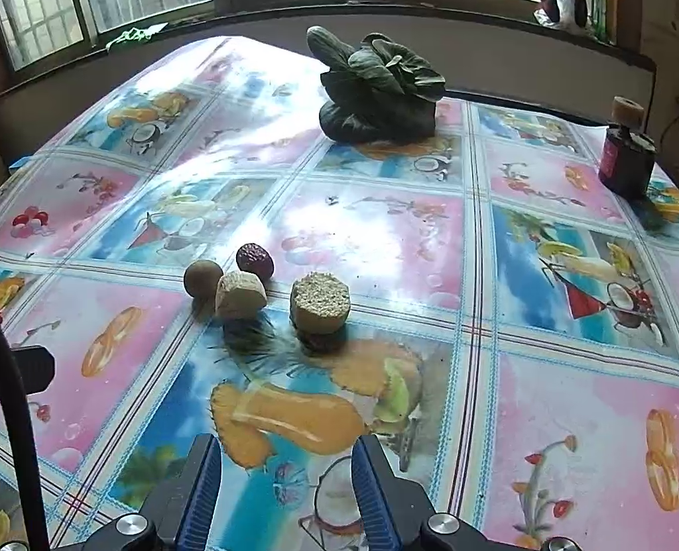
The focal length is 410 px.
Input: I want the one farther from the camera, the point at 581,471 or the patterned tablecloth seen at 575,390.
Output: the patterned tablecloth seen at 575,390
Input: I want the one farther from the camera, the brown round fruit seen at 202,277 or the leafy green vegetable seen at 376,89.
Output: the leafy green vegetable
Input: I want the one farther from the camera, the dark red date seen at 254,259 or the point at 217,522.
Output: the dark red date seen at 254,259
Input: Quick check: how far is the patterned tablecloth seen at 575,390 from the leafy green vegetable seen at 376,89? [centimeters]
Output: about 33 cm
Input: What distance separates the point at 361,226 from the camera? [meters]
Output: about 0.28 m
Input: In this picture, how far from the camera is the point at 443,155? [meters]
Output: about 0.37 m
